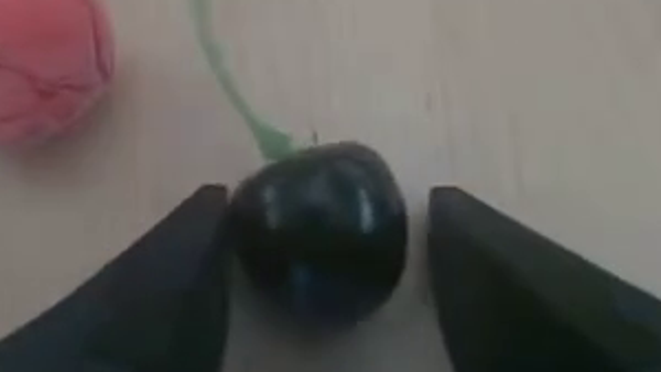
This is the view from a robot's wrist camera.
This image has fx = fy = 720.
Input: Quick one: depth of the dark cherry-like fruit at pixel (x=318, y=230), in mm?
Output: Around 84 mm
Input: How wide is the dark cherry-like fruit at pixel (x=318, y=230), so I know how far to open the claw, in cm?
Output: Around 2.1 cm
